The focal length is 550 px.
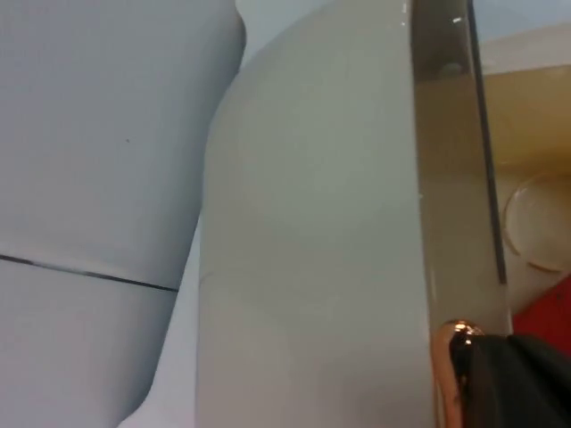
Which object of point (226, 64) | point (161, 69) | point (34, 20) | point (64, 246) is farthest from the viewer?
point (226, 64)

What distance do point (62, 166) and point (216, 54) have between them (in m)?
0.22

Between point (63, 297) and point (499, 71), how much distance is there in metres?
0.33

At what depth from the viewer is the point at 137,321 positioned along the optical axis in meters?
0.49

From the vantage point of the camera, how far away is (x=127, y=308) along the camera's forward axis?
0.48 metres

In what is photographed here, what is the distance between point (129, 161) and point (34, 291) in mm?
128

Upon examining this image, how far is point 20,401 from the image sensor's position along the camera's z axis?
15.33 inches

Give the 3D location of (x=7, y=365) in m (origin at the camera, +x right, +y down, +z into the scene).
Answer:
(-0.191, 0.096, 0.375)

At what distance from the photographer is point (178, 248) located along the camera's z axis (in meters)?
0.54

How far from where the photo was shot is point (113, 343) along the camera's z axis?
1.544ft

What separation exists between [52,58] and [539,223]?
0.35 metres

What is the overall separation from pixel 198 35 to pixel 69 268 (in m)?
0.24

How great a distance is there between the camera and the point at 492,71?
0.964 feet

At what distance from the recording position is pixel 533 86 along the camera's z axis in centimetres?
30.2

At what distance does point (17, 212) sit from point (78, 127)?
76mm

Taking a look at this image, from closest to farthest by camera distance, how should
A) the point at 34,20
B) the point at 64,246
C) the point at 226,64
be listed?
the point at 34,20 < the point at 64,246 < the point at 226,64

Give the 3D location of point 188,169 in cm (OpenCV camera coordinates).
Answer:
(-9.7, -5.2, 53.0)

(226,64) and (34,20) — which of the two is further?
(226,64)

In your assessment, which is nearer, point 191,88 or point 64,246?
point 64,246

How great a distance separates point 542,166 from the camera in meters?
0.38

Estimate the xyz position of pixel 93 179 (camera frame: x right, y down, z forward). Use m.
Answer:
(-0.149, -0.034, 0.420)

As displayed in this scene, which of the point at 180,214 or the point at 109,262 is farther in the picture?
the point at 180,214

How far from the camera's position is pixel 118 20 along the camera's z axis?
1.372 ft
